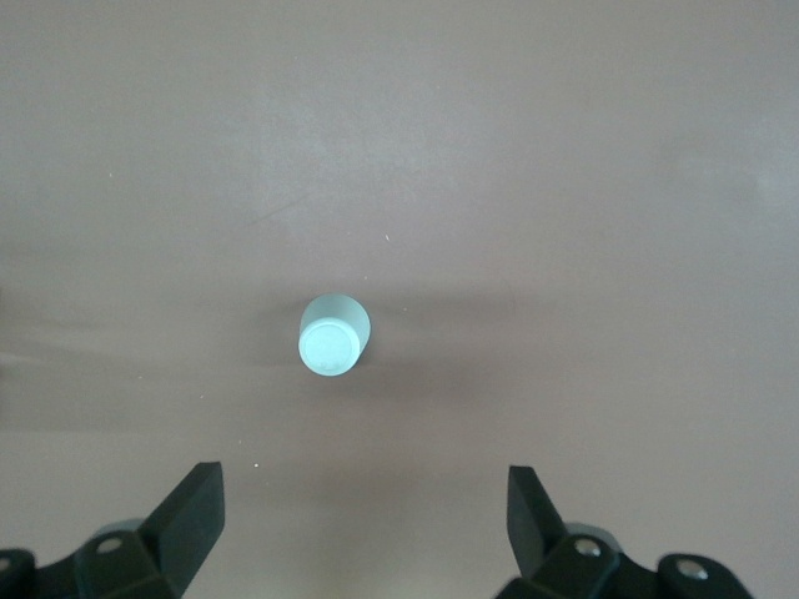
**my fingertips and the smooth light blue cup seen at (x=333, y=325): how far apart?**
That's about 27.9 cm.

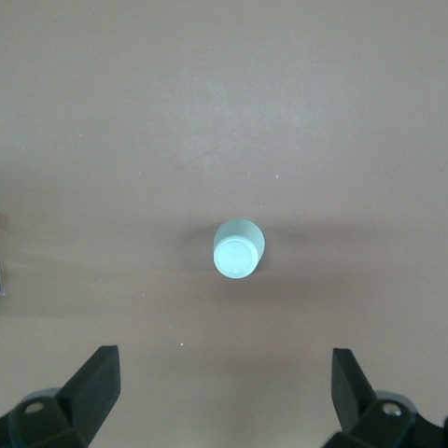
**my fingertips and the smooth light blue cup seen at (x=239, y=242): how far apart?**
That's about 28.3 cm.

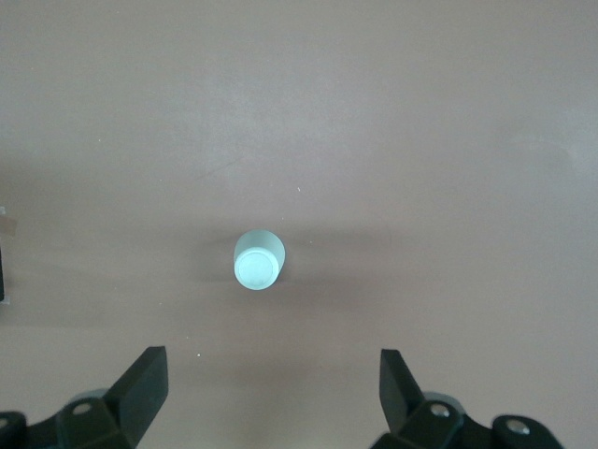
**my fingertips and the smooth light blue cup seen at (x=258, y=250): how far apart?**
That's about 29.0 cm.

